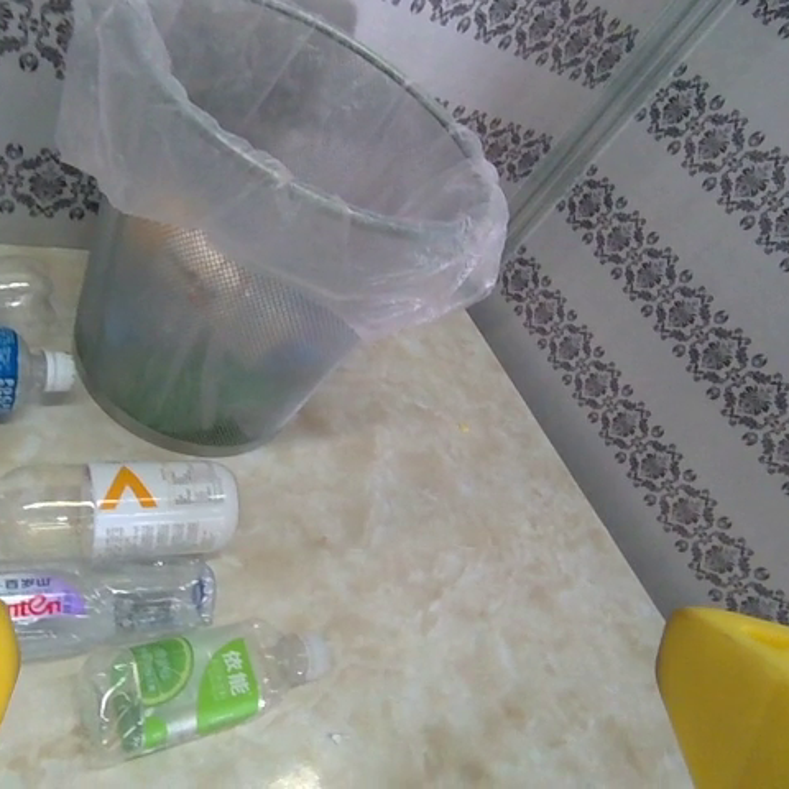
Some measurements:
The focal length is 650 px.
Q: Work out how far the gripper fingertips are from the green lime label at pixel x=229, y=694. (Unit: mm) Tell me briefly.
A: Close to 334 mm.
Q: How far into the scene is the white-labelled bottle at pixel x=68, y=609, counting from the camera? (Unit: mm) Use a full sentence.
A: The camera is 377 mm from the white-labelled bottle at pixel x=68, y=609.
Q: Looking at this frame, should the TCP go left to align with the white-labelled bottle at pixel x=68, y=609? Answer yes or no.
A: Yes
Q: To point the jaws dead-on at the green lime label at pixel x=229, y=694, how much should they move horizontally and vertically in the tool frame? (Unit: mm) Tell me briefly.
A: You'd move 65 mm to the left and 258 mm down.
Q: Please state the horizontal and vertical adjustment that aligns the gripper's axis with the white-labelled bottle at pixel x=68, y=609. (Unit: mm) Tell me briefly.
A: Move 157 mm to the left and 204 mm down.
